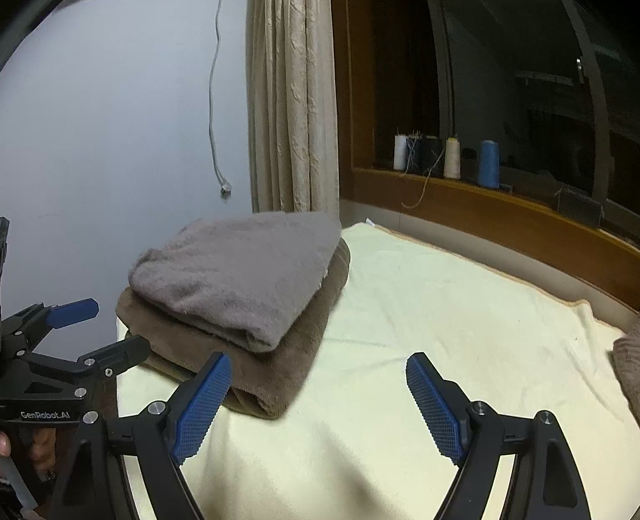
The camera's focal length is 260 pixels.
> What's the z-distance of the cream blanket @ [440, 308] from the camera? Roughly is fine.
About 0.31 meters
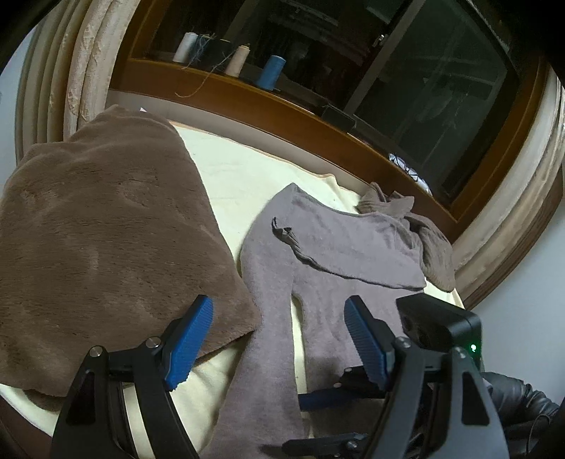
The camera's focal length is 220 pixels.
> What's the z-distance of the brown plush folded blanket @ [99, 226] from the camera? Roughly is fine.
About 0.11 meters
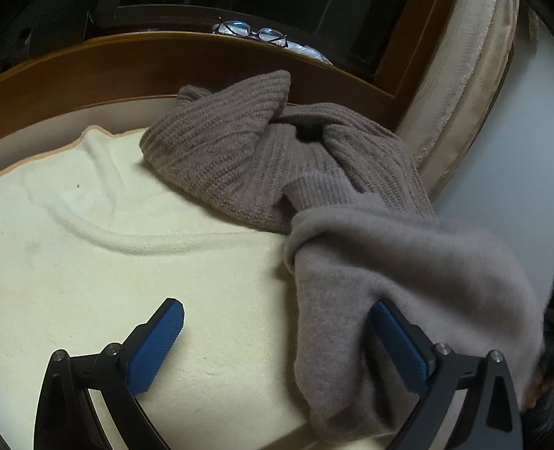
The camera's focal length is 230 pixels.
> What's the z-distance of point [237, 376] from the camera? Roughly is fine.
About 0.11 meters
